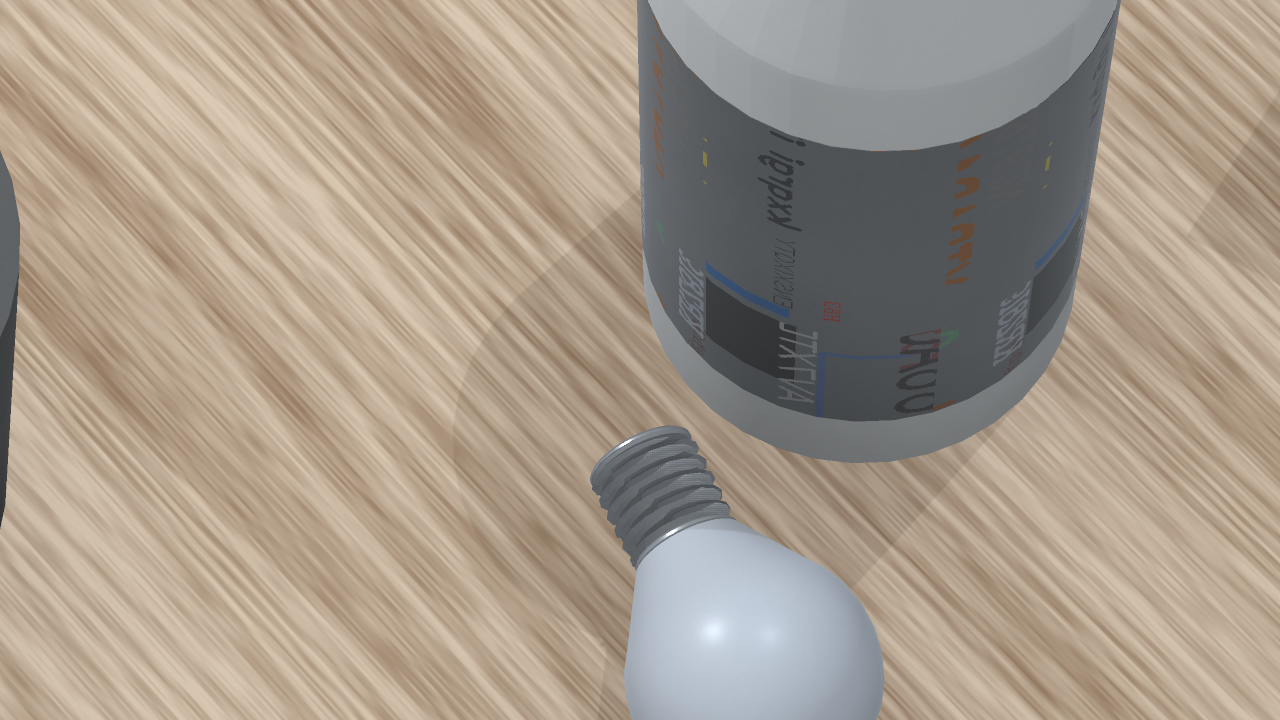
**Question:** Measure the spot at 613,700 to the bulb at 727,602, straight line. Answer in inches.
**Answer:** approximately 1.6 inches

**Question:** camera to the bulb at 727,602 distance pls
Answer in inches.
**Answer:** approximately 27.3 inches

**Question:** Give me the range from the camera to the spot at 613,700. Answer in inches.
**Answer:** approximately 28.6 inches

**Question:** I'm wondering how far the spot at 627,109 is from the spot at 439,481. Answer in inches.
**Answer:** approximately 2.7 inches

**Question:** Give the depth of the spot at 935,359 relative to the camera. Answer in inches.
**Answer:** approximately 28.0 inches

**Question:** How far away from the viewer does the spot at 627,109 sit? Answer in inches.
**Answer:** approximately 30.3 inches

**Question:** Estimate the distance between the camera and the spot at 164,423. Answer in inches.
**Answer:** approximately 29.4 inches

